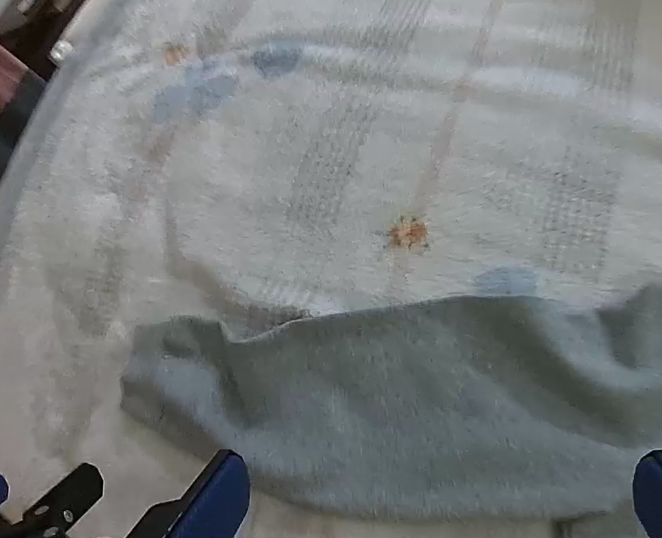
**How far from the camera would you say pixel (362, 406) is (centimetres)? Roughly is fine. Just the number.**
33

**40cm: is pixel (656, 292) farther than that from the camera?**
nope

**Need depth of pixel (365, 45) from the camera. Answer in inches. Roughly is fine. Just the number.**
17

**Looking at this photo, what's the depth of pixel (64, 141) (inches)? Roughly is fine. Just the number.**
20

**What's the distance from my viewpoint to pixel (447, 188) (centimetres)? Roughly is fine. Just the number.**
36

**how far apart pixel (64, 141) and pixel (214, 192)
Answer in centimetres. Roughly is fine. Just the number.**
26

